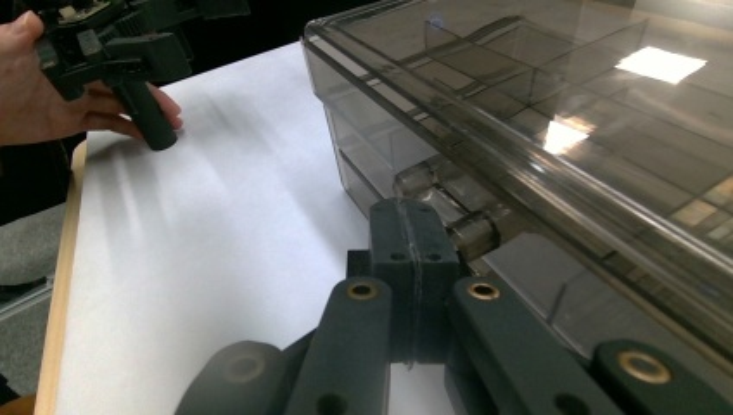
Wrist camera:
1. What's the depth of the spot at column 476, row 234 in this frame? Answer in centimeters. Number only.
9.0
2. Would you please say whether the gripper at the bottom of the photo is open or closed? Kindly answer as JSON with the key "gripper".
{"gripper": "closed"}
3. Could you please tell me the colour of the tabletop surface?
White
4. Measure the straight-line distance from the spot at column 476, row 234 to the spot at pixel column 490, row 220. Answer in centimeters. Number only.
0.5
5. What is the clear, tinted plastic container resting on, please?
The white tabletop
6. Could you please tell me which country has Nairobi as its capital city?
Kenya
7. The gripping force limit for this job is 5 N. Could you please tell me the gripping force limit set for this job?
5 N
